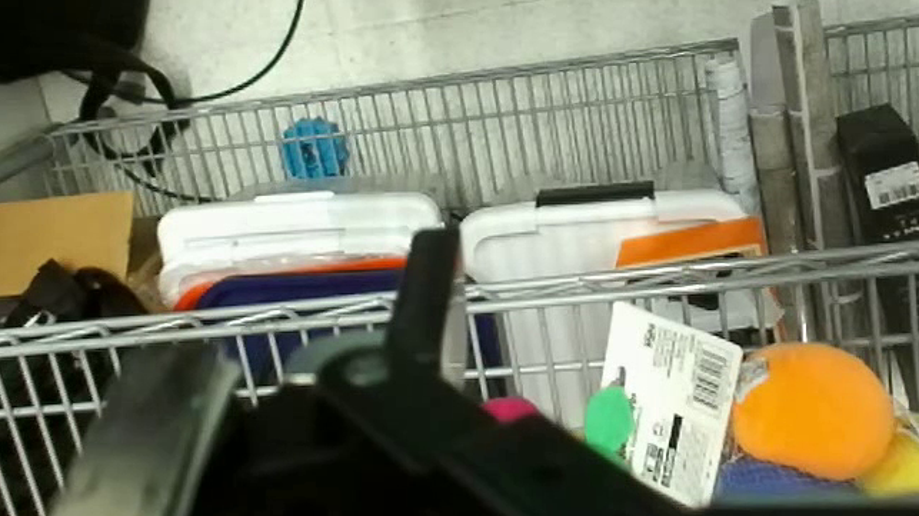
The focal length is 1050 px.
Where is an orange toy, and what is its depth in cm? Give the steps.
Location: (812, 410)
Edge pixels: (739, 394), (893, 426)
Size in the image = √((893 − 739)² + (426 − 394)²) = 157 px
Physical size ≈ 7.8 cm
Depth = focal length × physical size ÷ size in the image = 1050 × 7.8 ÷ 157 = 52.2 cm
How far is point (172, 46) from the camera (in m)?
1.322
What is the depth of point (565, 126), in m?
1.255
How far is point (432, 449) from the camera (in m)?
0.095
